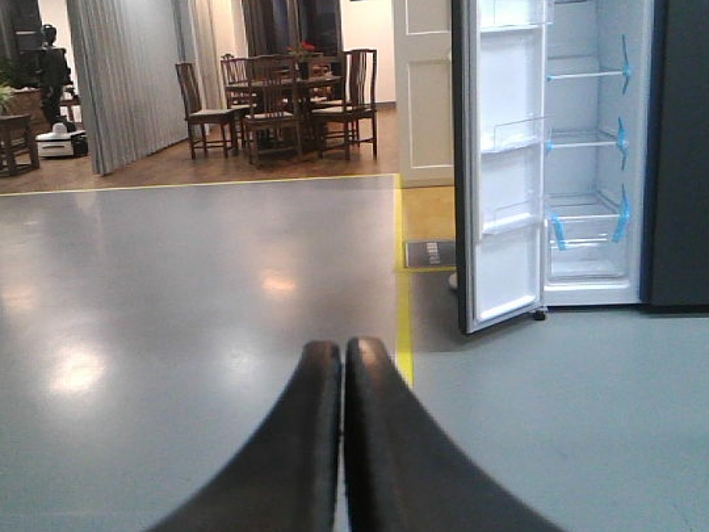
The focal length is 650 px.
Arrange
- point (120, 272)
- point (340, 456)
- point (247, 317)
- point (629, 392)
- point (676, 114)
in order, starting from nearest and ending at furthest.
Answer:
point (340, 456), point (629, 392), point (676, 114), point (247, 317), point (120, 272)

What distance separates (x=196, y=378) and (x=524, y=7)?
1587 mm

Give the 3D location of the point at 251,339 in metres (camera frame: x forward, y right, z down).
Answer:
(2.419, -0.381, 0.270)

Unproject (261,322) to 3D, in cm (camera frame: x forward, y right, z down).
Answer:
(256.6, -36.3, 22.0)

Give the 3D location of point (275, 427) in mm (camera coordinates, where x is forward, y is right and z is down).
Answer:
(88, -11, 21)

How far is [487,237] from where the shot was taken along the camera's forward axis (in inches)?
84.75

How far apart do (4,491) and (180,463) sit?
43.0 centimetres

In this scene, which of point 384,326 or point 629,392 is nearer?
point 629,392

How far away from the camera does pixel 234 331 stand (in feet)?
8.196

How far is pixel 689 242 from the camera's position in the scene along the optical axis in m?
2.292

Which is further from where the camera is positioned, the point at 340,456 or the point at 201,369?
the point at 201,369

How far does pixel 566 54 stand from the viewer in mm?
2637

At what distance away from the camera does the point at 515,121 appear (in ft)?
6.967

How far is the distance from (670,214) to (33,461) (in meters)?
2.123

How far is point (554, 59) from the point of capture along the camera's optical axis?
263.2cm

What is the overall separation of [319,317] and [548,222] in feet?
3.069

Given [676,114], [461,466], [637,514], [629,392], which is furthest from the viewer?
[676,114]

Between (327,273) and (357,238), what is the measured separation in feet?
1.930

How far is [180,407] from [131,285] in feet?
4.266

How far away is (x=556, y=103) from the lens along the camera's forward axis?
2.676 m

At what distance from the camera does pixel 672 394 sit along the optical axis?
187.1 cm

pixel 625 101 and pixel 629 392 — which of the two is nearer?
pixel 629 392

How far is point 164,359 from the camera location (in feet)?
7.570
